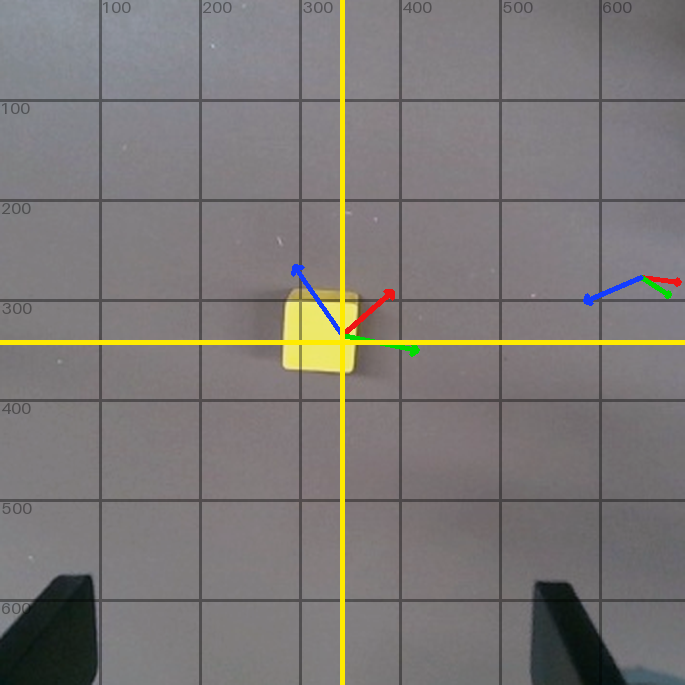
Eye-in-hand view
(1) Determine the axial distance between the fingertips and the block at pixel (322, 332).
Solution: I'd say 0.356 m.
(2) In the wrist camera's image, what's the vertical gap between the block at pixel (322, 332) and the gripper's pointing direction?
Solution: Approximately 0.016 m up.
